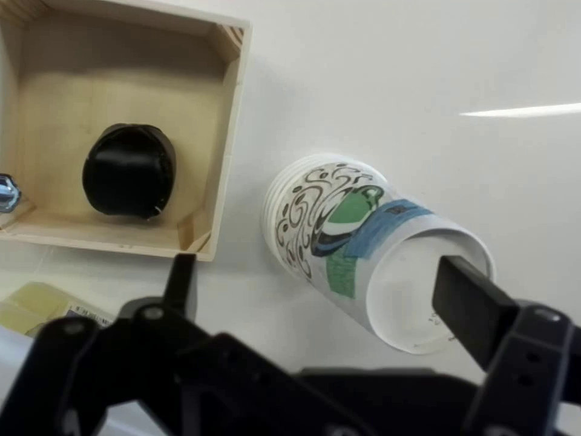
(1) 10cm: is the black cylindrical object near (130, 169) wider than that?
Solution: No.
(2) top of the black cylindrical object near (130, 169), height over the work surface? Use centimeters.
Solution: Approximately 4.9cm.
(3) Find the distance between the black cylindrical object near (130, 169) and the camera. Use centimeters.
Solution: Approximately 25.0cm.
